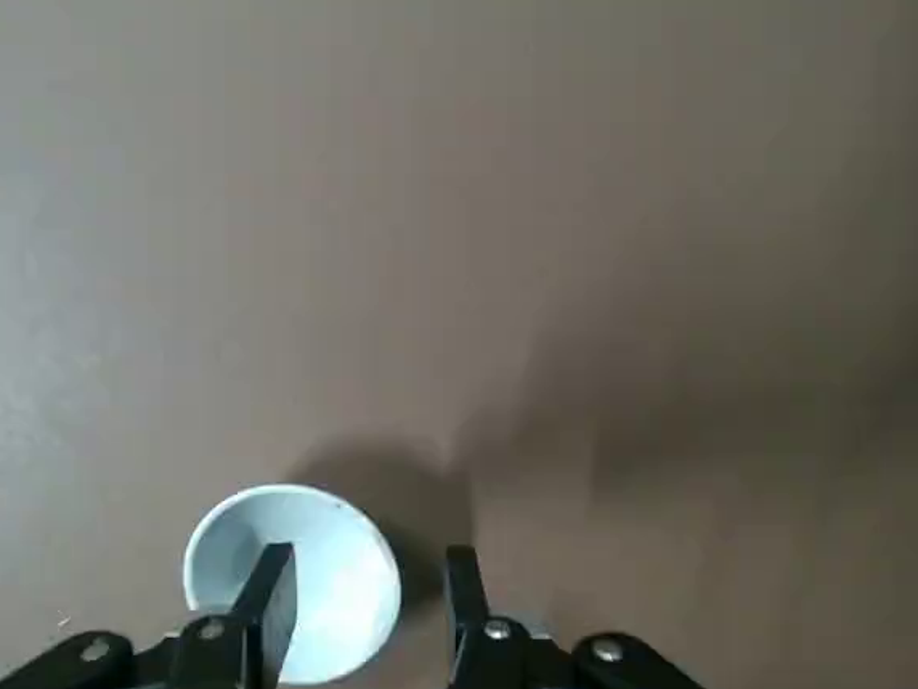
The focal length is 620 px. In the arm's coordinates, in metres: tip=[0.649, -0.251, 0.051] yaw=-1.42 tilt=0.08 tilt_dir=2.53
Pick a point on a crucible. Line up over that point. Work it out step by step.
Crucible: at (344, 588)
Spot straight below the gripper: (382, 528)
Offset right in the image ≈ -0.012 m
Offset up in the image ≈ -0.021 m
Image right, in the arm's axes = (cos(yaw), sin(yaw)) = (cos(-1.42), sin(-1.42)) = (0.150, -0.989)
Image up, in the arm's axes = (-sin(yaw), cos(yaw)) = (0.989, 0.150)
Move = offset right × image right + offset up × image up = -0.012 × (0.150, -0.989) + (-0.021) × (0.989, 0.150) = (-0.023, 0.009) m
Goal = tip + move = (0.649, -0.251) + (-0.023, 0.009) = (0.626, -0.242) m
Distance to move = √((-0.023)² + 0.009²) = 0.025 m
Lined up to begin with (within 0.02 m)? 0.025 ≥ 0.02, so no
